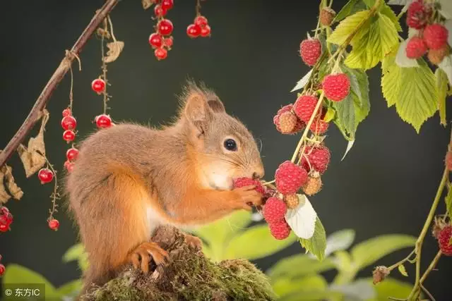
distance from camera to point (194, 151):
81.2 cm
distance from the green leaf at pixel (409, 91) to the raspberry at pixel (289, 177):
9.5 cm
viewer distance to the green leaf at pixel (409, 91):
59.7 cm
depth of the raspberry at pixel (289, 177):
58.2 cm
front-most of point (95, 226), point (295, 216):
point (295, 216)
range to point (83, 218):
77.1 cm
